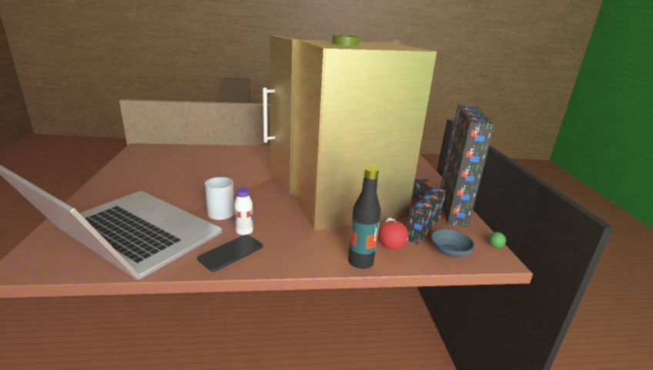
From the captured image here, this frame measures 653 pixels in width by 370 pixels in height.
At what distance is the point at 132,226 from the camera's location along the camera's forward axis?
91.6 cm

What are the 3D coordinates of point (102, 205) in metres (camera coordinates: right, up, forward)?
(-0.600, -0.055, 1.000)

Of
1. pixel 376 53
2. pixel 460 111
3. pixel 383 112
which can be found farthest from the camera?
pixel 460 111

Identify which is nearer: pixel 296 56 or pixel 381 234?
pixel 381 234

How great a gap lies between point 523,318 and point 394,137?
66.1cm

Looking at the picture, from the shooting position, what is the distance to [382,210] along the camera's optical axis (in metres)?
1.020

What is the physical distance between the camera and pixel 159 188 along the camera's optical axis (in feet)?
3.721

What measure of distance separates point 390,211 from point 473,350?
0.714 m

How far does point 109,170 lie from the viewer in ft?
4.029

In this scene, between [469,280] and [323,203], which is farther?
[323,203]

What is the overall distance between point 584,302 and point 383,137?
1.676m

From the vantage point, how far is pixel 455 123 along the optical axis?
1.087 meters

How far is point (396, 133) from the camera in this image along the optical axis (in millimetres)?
932

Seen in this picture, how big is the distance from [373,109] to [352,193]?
22.0 cm

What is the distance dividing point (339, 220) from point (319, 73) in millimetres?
379

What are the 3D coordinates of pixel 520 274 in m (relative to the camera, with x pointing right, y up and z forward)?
(0.444, -0.206, 0.857)

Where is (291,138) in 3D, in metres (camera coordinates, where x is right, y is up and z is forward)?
(-0.100, 0.133, 1.070)

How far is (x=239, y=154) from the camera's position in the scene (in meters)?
1.427

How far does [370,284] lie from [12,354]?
1502 mm

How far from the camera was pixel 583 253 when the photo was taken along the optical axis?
2.855 ft

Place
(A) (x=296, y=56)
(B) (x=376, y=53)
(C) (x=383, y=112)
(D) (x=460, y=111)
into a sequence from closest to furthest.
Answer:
(B) (x=376, y=53) < (C) (x=383, y=112) < (A) (x=296, y=56) < (D) (x=460, y=111)

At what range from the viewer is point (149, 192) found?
3.636ft

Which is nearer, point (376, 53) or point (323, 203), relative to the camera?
point (376, 53)
